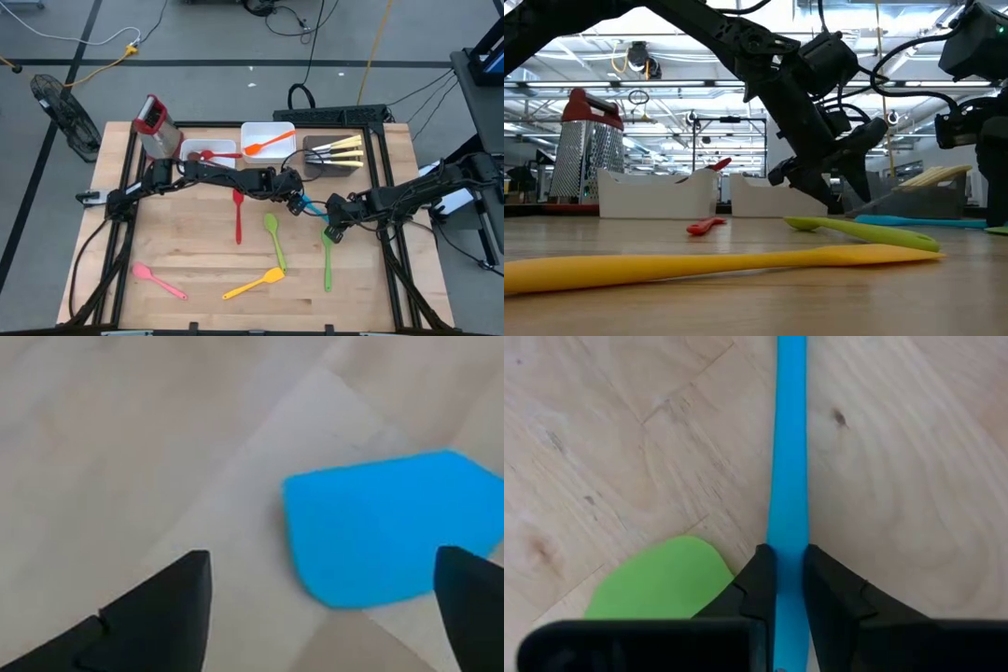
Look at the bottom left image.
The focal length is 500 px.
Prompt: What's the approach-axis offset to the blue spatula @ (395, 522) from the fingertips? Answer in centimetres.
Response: Moving straight along its axis, the tool tip reaches the level of the blue spatula @ (395, 522) after 2.6 cm.

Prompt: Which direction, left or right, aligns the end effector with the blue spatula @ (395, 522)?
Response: Relative to the end effector, the blue spatula @ (395, 522) falls on the right.

